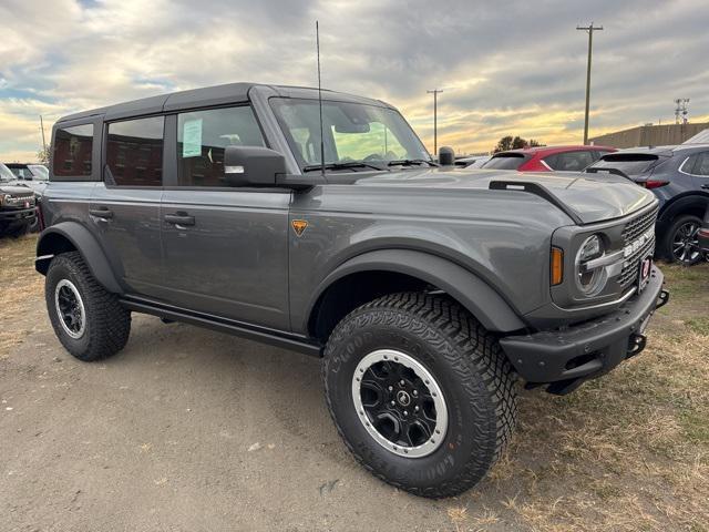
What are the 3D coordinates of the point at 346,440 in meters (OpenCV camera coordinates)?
(-0.04, 0.88, 2.67)

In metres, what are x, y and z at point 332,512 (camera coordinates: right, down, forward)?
(-0.10, 1.13, 2.43)

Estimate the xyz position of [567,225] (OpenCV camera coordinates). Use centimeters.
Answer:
(82, -16, 204)

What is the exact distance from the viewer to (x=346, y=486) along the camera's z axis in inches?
103

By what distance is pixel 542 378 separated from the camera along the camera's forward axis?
211cm

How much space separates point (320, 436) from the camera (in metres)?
3.10

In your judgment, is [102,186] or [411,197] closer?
[411,197]

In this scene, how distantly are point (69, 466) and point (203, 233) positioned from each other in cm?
145

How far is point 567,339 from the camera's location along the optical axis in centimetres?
209

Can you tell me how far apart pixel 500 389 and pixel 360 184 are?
1.18 m

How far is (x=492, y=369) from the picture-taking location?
2.26m

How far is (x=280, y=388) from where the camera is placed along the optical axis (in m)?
3.73

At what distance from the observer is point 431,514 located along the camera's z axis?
238 cm

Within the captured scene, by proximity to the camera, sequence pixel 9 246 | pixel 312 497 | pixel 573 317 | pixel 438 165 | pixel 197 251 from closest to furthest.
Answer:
pixel 573 317 < pixel 312 497 < pixel 197 251 < pixel 438 165 < pixel 9 246

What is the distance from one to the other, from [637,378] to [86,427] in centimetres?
357

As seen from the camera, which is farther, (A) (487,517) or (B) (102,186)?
(B) (102,186)

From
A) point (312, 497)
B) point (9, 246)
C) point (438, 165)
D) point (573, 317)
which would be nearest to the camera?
point (573, 317)

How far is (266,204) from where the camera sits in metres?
2.87

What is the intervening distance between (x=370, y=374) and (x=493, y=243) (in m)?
0.87

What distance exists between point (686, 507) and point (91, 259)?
153 inches

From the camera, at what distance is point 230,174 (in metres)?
2.74

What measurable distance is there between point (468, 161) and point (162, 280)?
15.8 feet

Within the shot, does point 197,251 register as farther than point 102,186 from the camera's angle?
No
